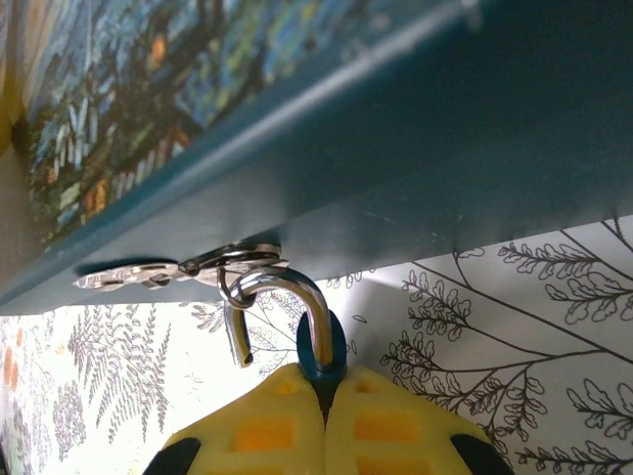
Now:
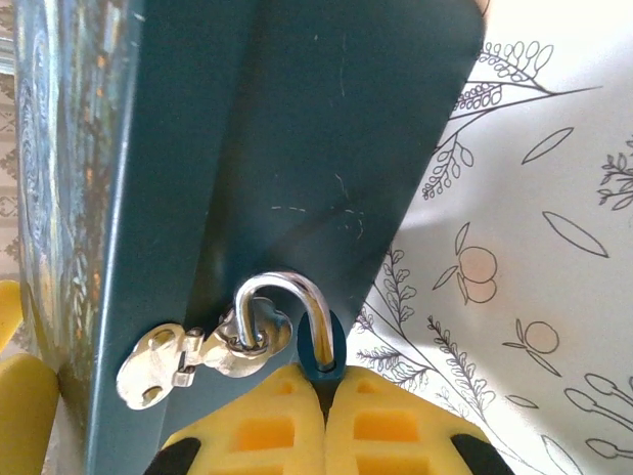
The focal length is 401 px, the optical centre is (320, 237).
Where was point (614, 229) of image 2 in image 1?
out of view
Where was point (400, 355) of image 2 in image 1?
[598, 262]
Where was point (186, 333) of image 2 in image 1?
moved
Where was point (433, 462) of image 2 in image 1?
on the gripper
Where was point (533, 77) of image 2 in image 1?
out of view
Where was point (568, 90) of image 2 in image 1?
out of view
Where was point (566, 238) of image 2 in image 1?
out of view
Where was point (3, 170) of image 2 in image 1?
out of view
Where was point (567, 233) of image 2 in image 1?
out of view
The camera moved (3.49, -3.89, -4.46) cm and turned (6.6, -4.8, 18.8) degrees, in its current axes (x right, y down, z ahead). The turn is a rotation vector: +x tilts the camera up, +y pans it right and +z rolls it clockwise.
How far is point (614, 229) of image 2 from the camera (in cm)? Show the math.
In image 1: out of view, so can't triangulate
Estimated depth ~ 7.4 cm
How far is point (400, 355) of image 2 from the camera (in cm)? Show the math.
In image 1: (598, 262)
Lens distortion: small
Without the rotation = (598, 262) rotated by (-6.6, 4.8, -18.8) degrees = (651, 208)
Parallax in x = 651 - 400 = 251 px
Pixels from centre = 651 - 320 = 331 px
Depth = (focal length * move right - pixels from centre * move ahead) / parallax = (401 * 3.49 - 331 * (-4.46)) / 251 = (1399.49 - (-1476.26)) / 251 = 2875.75 / 251 = 11.5 cm
